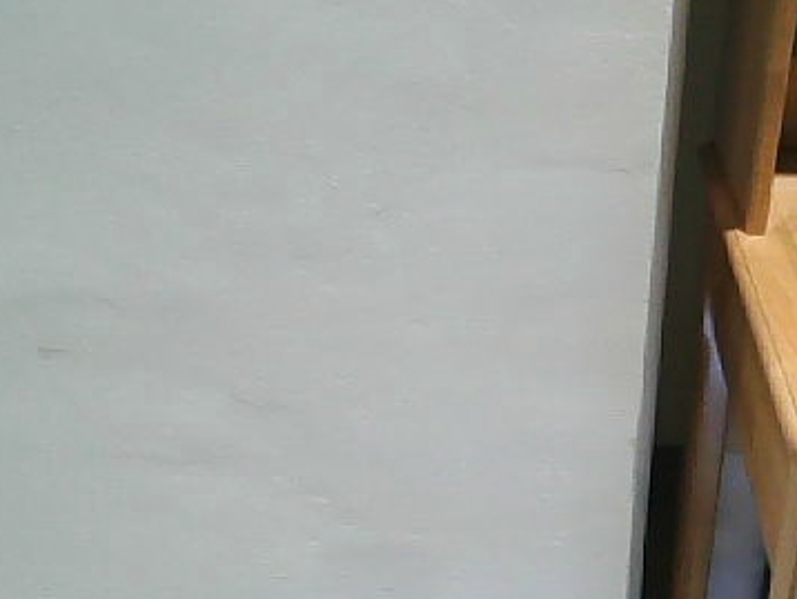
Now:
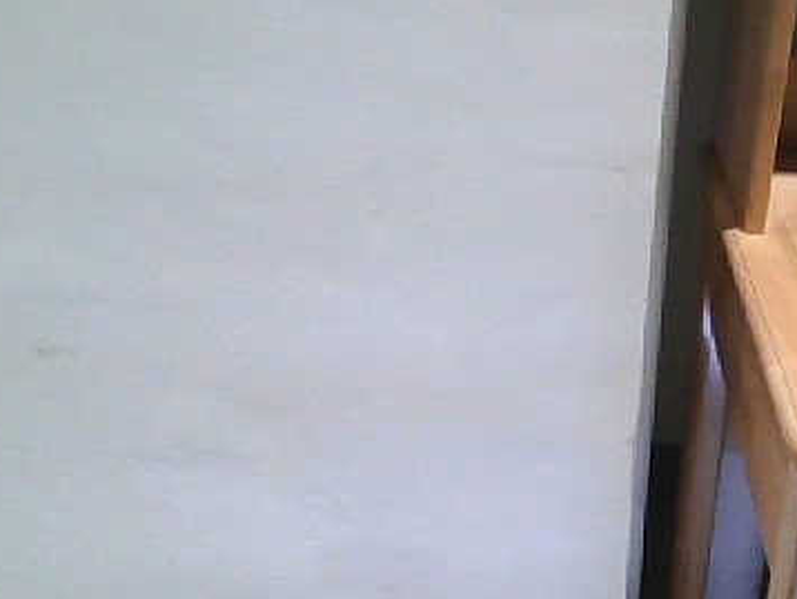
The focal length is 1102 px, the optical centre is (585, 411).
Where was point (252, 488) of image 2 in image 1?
[255, 489]
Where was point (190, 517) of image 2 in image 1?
[192, 518]
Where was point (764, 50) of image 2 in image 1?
[766, 51]
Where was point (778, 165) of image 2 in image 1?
[779, 166]
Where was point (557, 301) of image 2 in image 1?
[559, 302]
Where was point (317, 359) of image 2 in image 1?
[319, 360]
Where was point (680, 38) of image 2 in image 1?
[681, 40]
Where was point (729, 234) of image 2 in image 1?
[730, 235]
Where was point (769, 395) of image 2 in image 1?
[770, 395]
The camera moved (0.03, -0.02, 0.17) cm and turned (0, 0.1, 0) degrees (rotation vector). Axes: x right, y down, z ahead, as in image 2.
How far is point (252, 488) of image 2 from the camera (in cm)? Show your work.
Same point in image 1: (255, 489)
Lens distortion: small
Corrected for the turn = (255, 489) rotated by (0, -0.1, 0) degrees = (253, 489)
Shift in x = 253 − 252 = 1 px, too small to triangulate
Depth by eye ≈ 88.9 cm
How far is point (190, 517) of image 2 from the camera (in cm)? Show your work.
Same point in image 1: (192, 518)
Lens distortion: small
Corrected for the turn = (192, 518) rotated by (0, -0.1, 0) degrees = (190, 518)
Shift in y = 518 − 517 = 1 px, too small to triangulate
Depth by eye ≈ 90.3 cm
